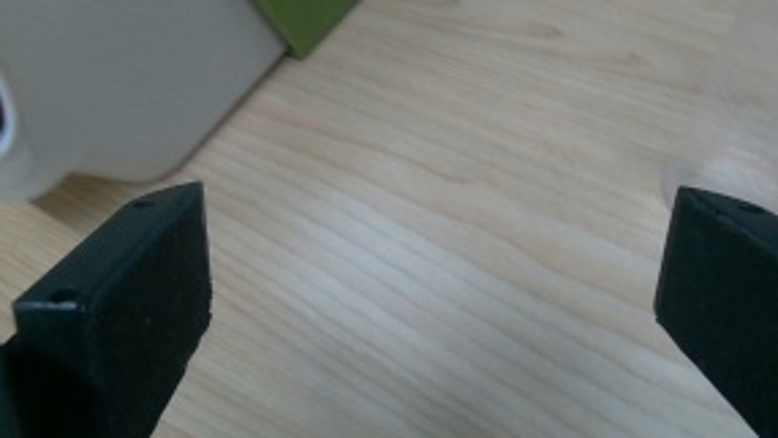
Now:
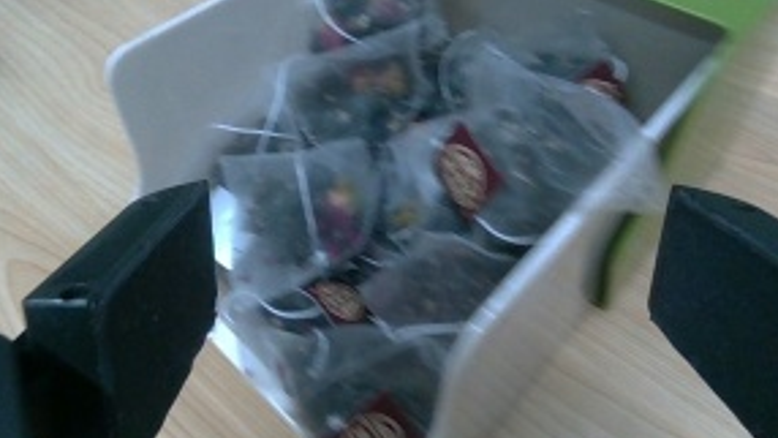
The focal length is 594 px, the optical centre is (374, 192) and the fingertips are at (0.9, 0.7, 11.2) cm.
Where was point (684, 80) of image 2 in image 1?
out of view
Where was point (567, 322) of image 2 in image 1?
[236, 44]
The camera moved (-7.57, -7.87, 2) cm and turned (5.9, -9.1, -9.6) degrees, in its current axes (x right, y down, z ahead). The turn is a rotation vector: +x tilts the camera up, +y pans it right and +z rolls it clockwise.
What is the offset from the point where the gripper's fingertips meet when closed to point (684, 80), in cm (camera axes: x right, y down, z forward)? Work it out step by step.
Same point in image 1: out of view, so can't triangulate
Depth ≈ 16.4 cm
Right of the camera = (x - centre x) × depth / focal length = (684 - 374) × 16.4 / 594 = 8.6 cm
Down from the camera = (y - centre y) × depth / focal length = (80 - 192) × 16.4 / 594 = -3.1 cm
Offset = (right, down, depth) - fingertips = (8.6, -3.1, 16.4) - (0.9, 0.7, 11.2) = (7.7, -3.8, 5.2) cm
Between the fingers? no
